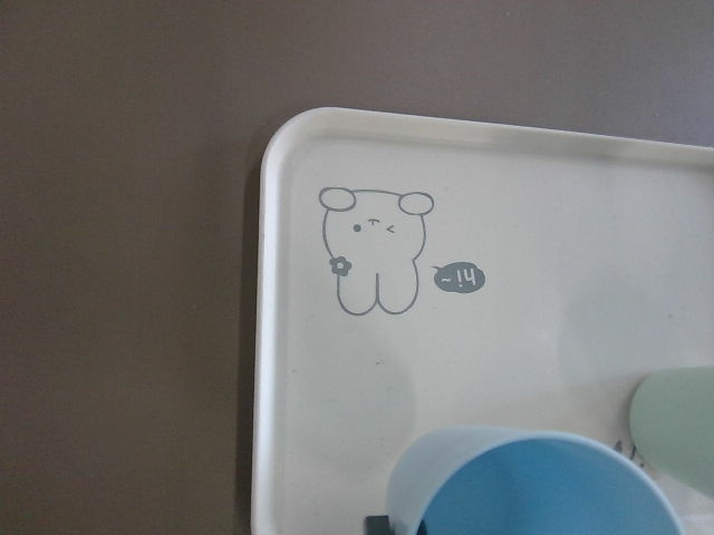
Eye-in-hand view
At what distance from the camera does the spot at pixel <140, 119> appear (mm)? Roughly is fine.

238

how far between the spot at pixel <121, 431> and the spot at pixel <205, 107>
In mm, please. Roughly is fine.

152

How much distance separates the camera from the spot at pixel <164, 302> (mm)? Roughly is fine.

233

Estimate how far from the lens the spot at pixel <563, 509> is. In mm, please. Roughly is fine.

214

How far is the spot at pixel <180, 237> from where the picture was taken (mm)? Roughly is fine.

237

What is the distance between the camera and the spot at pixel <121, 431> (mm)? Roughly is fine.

223

